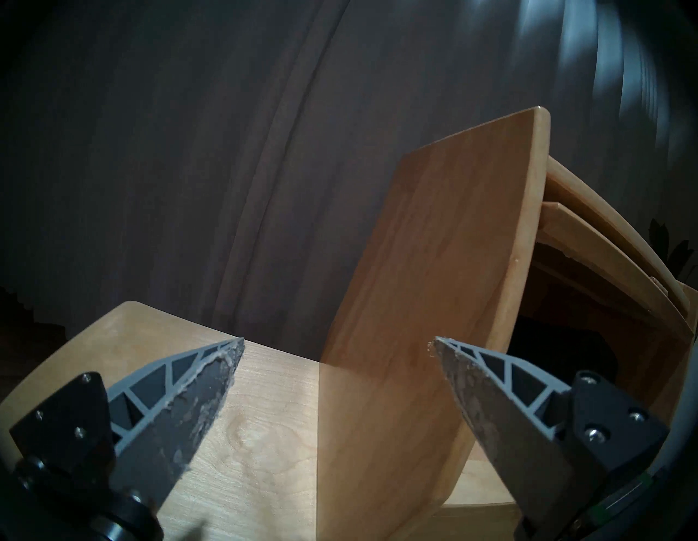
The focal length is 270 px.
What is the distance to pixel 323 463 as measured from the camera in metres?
0.28

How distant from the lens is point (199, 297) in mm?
1008

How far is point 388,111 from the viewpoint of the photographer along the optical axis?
909 mm

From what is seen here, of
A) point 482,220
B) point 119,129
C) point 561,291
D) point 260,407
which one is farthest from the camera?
point 119,129

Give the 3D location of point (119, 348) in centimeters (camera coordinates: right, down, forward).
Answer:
(-31.3, 11.0, 32.1)

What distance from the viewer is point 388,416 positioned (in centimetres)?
19.0

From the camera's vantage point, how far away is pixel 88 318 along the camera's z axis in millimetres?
988

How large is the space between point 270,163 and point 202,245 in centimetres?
39.7

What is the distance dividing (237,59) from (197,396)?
1096 millimetres

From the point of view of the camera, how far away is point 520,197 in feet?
0.44

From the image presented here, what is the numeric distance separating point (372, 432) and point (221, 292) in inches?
37.50

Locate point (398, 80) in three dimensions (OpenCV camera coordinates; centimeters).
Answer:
(19.2, -68.1, 88.5)

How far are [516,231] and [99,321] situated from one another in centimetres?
51.8

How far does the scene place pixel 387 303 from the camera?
0.901ft

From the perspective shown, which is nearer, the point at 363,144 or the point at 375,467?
the point at 375,467

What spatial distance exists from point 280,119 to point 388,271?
81.8 centimetres

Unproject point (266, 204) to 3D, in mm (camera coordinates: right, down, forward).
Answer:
(-282, -235, 942)

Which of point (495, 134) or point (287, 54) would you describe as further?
point (287, 54)

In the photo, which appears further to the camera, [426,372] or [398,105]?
[398,105]

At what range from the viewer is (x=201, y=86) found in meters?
0.81

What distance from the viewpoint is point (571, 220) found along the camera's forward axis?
0.13 meters

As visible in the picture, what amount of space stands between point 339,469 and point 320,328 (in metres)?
0.86

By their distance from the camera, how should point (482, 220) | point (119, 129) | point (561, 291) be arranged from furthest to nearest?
point (119, 129)
point (561, 291)
point (482, 220)
